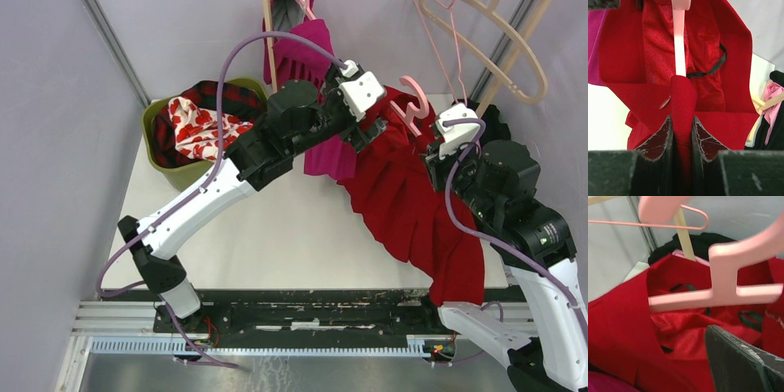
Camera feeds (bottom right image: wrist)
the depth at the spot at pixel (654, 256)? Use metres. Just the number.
0.814

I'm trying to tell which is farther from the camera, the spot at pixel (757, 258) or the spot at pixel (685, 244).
spot at pixel (685, 244)

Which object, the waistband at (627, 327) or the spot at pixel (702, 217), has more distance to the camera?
spot at pixel (702, 217)

